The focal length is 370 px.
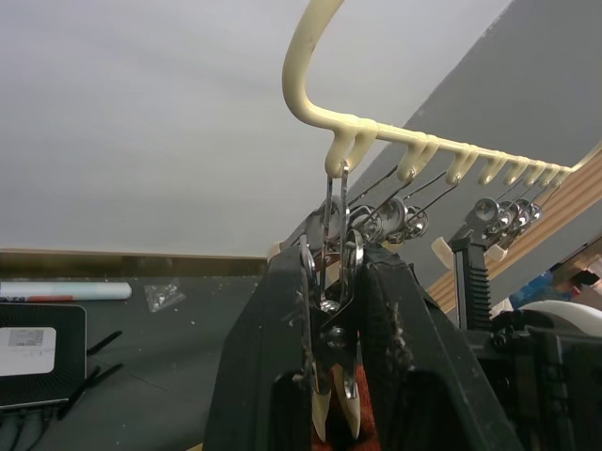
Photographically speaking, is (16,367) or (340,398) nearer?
(340,398)

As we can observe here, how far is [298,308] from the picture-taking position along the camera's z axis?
68 mm

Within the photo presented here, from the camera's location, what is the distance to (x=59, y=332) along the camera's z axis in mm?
837

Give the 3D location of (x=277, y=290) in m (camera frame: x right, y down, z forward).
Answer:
(-0.004, 0.014, 0.074)

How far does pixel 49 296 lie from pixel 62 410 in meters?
0.26

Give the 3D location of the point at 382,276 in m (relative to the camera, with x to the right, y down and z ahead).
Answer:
(0.017, 0.011, 0.078)

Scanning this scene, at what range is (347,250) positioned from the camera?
3.64 inches

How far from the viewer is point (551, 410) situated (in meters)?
0.11

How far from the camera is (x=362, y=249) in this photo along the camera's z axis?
0.295 ft

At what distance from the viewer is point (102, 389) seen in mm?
825

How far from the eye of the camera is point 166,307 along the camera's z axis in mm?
1017

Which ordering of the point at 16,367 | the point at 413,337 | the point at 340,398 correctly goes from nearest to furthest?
1. the point at 413,337
2. the point at 340,398
3. the point at 16,367

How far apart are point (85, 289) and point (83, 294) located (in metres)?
0.01

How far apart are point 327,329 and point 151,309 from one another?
1.01 m

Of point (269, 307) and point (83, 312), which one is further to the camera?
point (83, 312)

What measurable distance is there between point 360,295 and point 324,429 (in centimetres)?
3.8

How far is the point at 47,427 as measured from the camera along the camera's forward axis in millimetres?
744

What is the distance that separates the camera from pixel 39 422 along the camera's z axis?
0.74 metres

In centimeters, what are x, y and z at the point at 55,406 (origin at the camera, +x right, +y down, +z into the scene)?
(-50.7, 38.2, 76.5)

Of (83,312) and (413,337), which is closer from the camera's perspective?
(413,337)

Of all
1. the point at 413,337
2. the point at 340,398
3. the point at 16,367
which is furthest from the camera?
the point at 16,367

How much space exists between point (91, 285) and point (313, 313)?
3.264 ft

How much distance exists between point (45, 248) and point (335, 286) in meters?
0.99
